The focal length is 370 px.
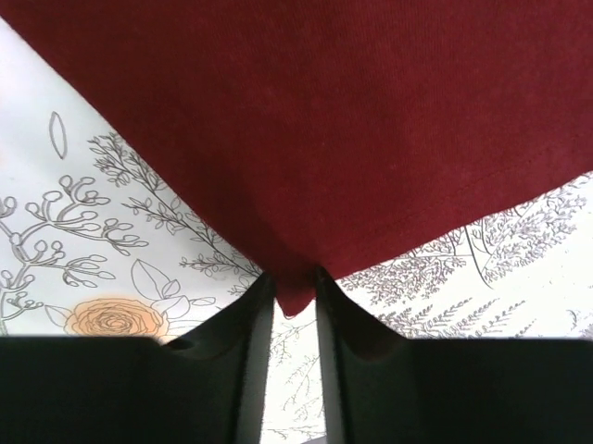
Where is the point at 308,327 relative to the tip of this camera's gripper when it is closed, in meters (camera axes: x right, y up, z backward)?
(0.007, -0.033, -0.036)

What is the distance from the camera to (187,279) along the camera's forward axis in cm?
14.6

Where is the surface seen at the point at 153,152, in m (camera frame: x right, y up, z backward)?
(-0.041, 0.021, -0.103)

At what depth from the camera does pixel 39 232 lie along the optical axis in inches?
4.65

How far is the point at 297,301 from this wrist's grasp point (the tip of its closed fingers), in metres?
0.016

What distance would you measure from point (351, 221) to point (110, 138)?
0.081 metres

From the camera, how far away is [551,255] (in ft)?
0.566

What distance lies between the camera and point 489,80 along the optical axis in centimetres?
10.3

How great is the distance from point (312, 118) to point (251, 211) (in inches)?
1.47

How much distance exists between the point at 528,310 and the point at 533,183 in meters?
0.109

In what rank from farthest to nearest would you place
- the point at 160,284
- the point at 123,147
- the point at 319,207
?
the point at 160,284, the point at 319,207, the point at 123,147

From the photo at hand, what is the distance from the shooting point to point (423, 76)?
0.099 meters

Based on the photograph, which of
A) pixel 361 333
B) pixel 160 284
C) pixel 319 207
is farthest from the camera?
pixel 160 284

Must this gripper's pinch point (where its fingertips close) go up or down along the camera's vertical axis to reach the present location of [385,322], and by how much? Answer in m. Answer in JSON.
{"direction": "down", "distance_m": 0.032}

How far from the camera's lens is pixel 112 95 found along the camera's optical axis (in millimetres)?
90

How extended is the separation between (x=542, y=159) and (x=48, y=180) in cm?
16.1

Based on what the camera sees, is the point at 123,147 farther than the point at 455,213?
No

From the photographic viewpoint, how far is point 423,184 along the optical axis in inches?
4.93

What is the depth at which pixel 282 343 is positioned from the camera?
192mm

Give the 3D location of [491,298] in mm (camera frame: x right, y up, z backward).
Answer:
(103, -38, -192)

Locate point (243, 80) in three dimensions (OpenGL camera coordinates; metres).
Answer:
(-0.014, 0.037, -0.092)

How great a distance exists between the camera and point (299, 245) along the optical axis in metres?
0.136

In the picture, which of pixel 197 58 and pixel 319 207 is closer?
pixel 197 58

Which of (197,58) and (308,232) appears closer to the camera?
(197,58)

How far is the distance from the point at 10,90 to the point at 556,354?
0.117m

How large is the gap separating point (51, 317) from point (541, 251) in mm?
219

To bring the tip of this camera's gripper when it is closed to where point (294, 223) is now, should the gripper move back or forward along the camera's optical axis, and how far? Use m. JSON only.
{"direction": "back", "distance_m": 0.021}
